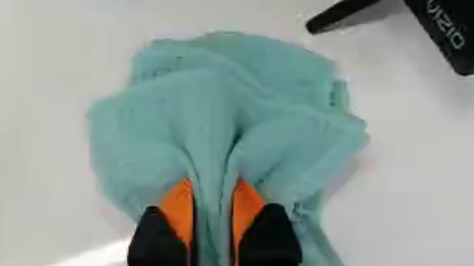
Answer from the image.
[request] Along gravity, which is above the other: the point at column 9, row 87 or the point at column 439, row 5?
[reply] point at column 439, row 5
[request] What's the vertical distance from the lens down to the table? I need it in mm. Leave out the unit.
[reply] 210
